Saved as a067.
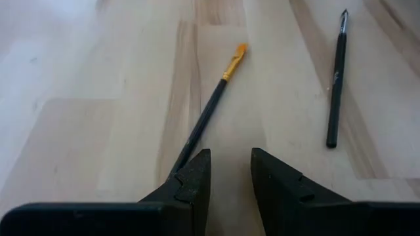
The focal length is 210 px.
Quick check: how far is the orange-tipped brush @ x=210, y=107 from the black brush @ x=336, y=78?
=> ~90 millimetres
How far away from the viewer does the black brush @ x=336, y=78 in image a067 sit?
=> That's 143 millimetres.
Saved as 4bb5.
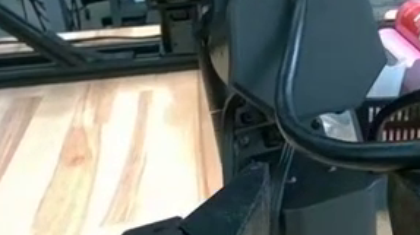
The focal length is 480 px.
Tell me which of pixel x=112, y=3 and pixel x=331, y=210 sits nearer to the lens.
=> pixel x=331, y=210
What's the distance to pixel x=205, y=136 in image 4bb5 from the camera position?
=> It's about 511 millimetres away.
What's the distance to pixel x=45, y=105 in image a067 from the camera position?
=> About 128 millimetres from the camera.
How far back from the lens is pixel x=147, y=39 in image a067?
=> It's about 163 millimetres away.
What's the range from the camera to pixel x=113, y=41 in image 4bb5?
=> Pixel x=113, y=41 in image 4bb5 sits about 726 millimetres away.
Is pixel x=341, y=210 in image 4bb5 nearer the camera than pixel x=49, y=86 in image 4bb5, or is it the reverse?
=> Pixel x=341, y=210 in image 4bb5.
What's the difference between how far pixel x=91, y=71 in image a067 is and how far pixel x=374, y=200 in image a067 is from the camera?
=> It's 39 millimetres deeper.
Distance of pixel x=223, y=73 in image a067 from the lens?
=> Somewhere near 146 millimetres.
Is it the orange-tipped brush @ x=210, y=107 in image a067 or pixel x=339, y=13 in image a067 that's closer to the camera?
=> The orange-tipped brush @ x=210, y=107 in image a067 is closest.
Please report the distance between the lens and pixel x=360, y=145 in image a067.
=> I'd estimate 121 millimetres.
